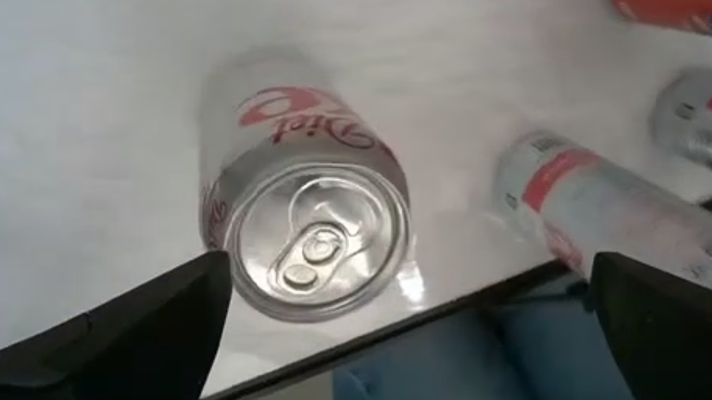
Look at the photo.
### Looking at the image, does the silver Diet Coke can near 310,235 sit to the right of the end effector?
No

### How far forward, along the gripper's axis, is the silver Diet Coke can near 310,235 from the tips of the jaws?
2.4 cm

